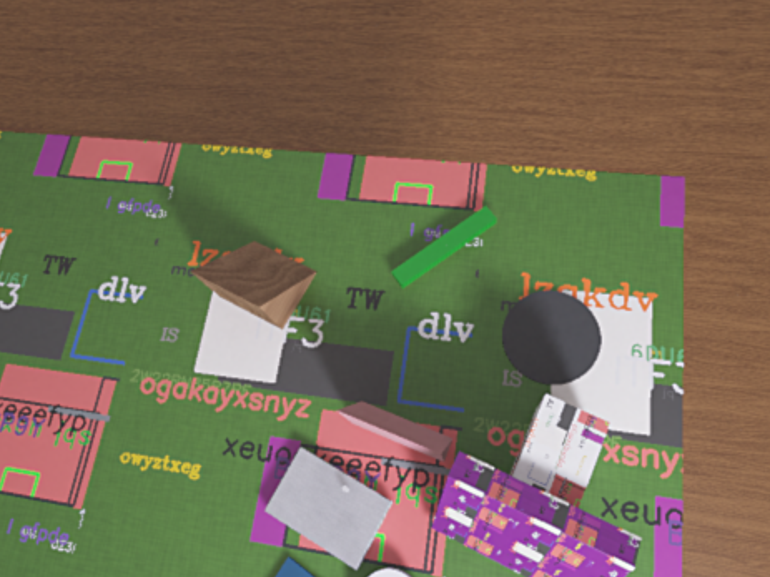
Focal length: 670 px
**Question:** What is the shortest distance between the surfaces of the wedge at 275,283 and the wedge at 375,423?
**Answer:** 113 mm

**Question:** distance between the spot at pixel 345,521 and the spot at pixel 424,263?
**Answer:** 261 mm

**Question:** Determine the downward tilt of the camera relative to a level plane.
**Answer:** 71 deg

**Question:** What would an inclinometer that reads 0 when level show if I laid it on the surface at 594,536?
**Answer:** 23 deg

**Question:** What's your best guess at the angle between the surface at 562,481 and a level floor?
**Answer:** 0 deg

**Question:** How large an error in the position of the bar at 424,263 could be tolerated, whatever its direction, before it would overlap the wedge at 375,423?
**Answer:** 123 mm

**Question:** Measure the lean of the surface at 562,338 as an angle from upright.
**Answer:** 90 deg

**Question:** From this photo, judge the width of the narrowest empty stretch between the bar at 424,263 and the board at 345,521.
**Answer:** 188 mm

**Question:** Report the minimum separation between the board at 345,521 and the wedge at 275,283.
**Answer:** 123 mm

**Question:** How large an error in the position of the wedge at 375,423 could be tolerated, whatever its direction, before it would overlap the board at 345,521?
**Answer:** 44 mm

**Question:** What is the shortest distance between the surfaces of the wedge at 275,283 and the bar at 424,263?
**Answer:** 82 mm

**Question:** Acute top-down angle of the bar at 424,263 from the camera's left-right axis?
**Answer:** 35 deg

